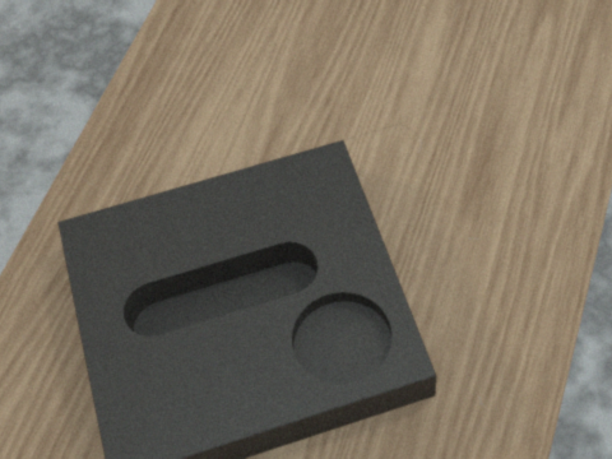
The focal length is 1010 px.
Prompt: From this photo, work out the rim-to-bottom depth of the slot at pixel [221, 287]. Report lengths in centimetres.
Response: 2

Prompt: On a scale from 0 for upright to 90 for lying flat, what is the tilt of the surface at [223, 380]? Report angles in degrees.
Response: 90

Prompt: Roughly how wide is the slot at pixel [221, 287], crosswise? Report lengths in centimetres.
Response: 3

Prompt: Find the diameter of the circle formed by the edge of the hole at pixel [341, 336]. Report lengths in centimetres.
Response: 5

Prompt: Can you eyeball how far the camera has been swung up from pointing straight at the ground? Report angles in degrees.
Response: 32

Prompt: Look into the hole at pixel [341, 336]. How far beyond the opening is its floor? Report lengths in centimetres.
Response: 1

